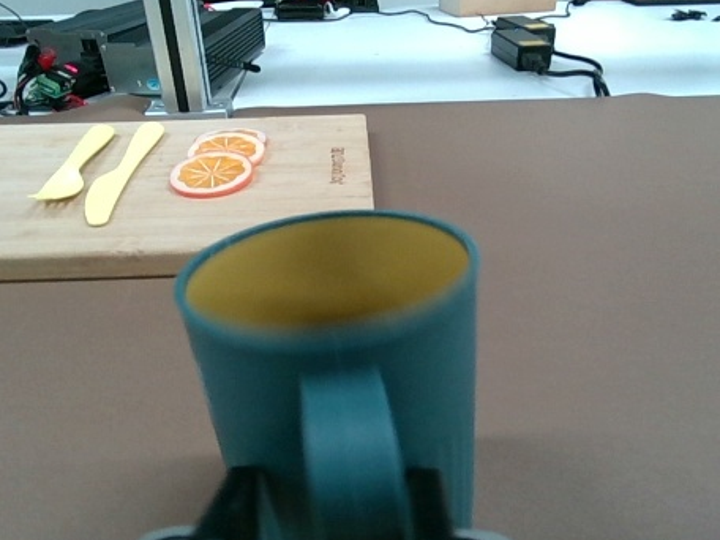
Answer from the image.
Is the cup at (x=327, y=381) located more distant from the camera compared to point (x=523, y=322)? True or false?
False.

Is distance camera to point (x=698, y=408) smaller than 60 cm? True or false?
True.

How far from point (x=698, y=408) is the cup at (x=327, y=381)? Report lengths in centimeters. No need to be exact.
Around 19 cm.

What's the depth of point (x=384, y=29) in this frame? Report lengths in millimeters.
Somewhere near 1020 mm.

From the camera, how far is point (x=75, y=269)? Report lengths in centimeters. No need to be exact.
Maybe 35 cm.

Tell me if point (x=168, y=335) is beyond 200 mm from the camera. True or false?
True.

